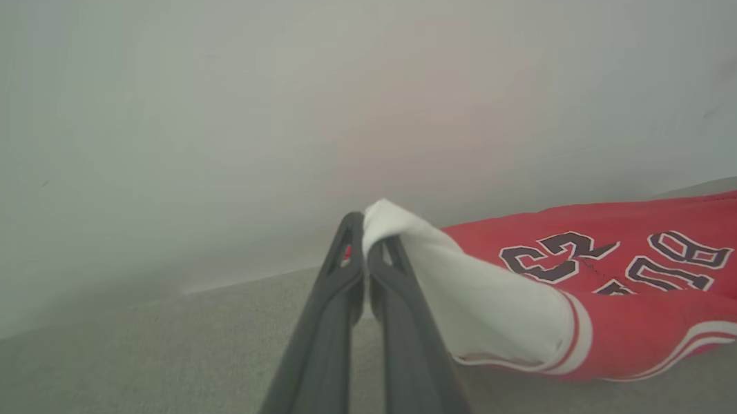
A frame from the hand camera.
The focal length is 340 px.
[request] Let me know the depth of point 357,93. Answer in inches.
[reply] About 15.6 in
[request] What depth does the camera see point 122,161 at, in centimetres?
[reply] About 39.9 cm
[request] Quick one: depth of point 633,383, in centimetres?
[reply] About 22.5 cm
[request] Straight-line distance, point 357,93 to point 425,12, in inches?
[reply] About 4.5 in
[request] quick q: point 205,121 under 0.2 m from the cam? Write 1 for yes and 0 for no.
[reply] 0
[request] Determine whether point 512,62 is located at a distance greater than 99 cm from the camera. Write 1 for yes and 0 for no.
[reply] 0
